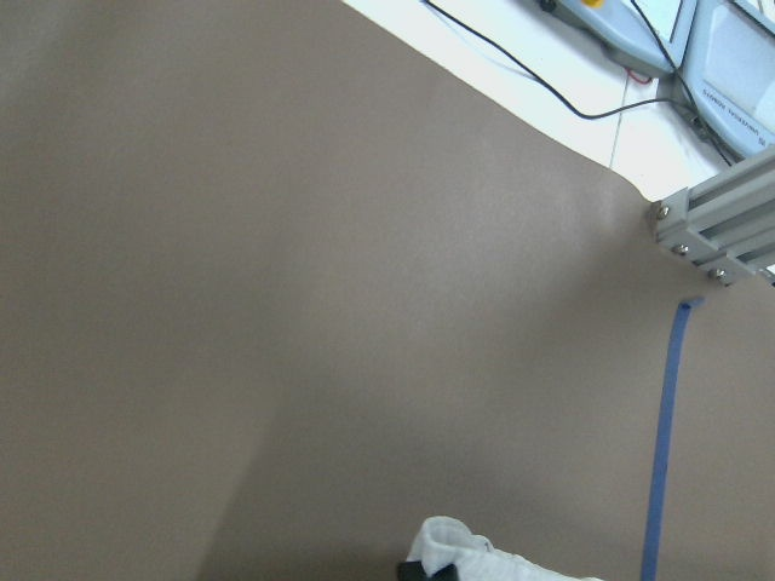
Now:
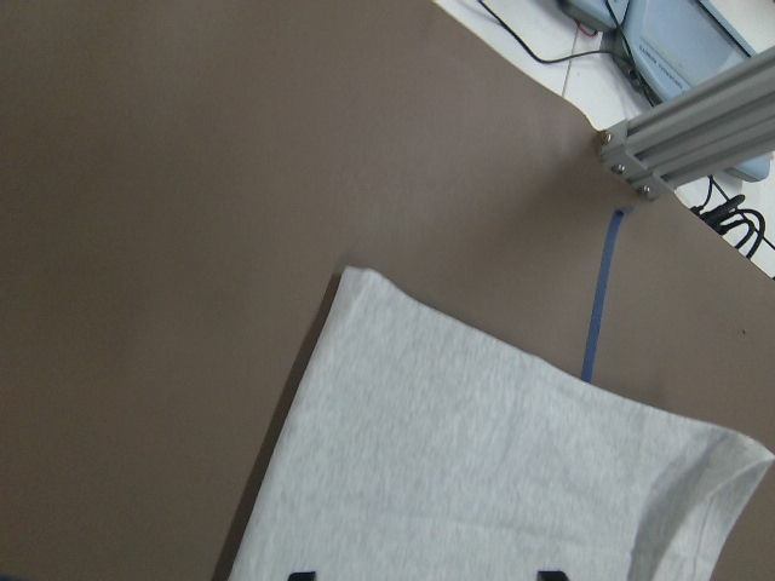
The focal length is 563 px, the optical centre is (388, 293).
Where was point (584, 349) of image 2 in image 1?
[645, 493]
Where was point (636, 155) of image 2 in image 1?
[702, 232]
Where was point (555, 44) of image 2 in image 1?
[601, 96]
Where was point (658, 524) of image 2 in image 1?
out of view
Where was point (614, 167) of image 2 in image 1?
[675, 248]
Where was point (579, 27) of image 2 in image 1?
[630, 74]
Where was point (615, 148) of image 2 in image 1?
[674, 224]
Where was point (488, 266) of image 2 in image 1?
[508, 393]
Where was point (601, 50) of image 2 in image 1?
[657, 98]
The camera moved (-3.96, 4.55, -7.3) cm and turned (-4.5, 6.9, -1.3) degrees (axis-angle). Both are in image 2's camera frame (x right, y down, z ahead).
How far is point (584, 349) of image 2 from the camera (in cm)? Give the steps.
Match in image 1: (645, 493)
Lens distortion: small
With the camera's turn undone = (645, 493) rotated by (4.5, -6.9, 1.3) degrees = (558, 441)
Shift in y = 441 - 349 = 92 px
Pixels from centre = 441 - 293 = 148 px
Depth = (focal length * move down - pixels from centre * move ahead) / shift = (563 * 4.55 - 148 * (-7.3)) / 92 = (2561.65 - (-1080.4)) / 92 = 3642.05 / 92 = 39.6 cm
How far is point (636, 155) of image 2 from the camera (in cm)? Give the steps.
Match in image 1: (702, 232)
Lens distortion: small
With the camera's turn undone = (702, 232) rotated by (4.5, -6.9, 1.3) degrees = (623, 198)
Shift in y = 198 - 155 = 43 px
Pixels from centre = 198 - 293 = -95 px
Depth = (focal length * move down - pixels from centre * move ahead) / shift = (563 * 4.55 - (-95) * (-7.3)) / 43 = (2561.65 - 693.5) / 43 = 1868.15 / 43 = 43.4 cm
